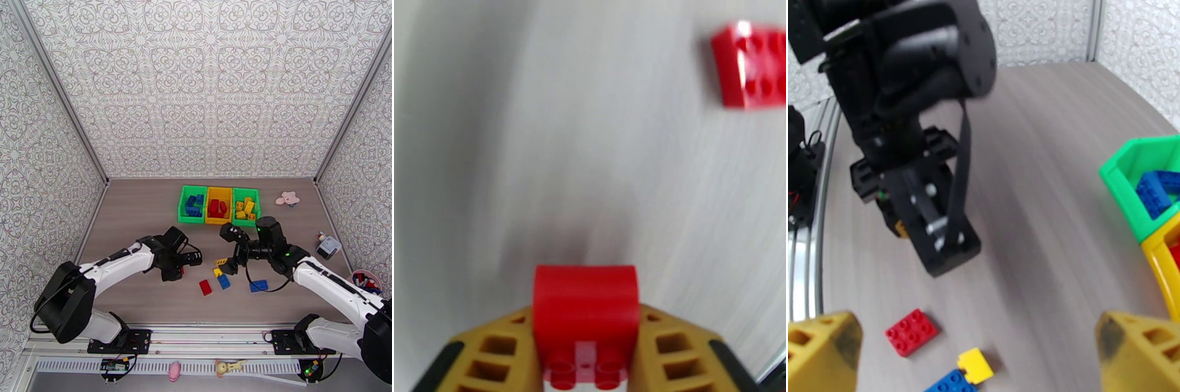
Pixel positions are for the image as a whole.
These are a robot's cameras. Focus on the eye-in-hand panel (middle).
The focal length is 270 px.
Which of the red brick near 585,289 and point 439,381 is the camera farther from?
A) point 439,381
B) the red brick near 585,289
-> B) the red brick near 585,289
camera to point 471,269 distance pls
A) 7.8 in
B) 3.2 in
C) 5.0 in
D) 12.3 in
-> C) 5.0 in
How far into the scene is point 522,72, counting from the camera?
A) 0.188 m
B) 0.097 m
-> B) 0.097 m
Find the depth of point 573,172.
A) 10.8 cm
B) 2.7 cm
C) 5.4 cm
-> A) 10.8 cm
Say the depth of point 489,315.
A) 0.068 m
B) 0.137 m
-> B) 0.137 m
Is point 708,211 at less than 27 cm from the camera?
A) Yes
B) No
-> A) Yes
